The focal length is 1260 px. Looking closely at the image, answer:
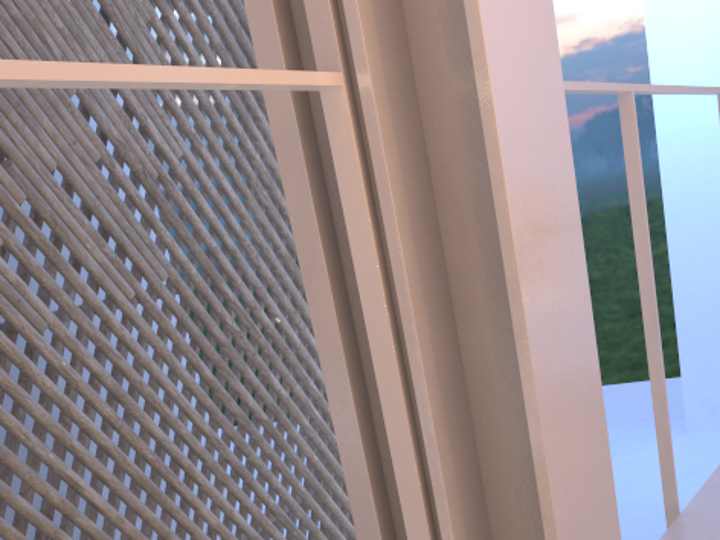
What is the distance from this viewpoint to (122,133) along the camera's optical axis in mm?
3642

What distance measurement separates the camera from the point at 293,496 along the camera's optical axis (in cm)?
432

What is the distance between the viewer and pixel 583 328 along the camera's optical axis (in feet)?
3.18

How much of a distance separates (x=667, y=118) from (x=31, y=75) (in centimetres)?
858

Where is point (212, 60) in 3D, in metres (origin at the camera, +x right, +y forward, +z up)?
(-0.42, 4.23, 0.57)

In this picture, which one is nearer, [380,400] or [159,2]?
[380,400]

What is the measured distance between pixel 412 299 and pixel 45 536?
2.32 m

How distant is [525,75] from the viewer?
36.0 inches

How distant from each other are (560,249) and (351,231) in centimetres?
15

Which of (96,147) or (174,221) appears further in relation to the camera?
(174,221)

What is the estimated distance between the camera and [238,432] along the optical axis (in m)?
4.05

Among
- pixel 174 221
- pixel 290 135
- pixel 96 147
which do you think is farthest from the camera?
pixel 174 221

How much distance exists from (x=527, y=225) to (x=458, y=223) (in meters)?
0.08

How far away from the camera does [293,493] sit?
4.33m

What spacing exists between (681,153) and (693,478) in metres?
2.29

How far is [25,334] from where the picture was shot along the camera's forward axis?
3048 millimetres

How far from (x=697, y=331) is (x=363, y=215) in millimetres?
8337

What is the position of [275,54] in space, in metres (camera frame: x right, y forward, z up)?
(-0.05, 0.92, 0.13)

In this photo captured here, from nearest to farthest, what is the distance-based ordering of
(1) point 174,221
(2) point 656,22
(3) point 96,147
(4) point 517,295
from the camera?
(4) point 517,295 < (3) point 96,147 < (1) point 174,221 < (2) point 656,22

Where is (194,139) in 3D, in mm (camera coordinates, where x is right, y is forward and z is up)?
(-464, 4018, 336)

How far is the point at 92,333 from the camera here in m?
3.29

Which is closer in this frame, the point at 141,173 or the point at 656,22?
the point at 141,173

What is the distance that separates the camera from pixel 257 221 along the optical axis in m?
4.47
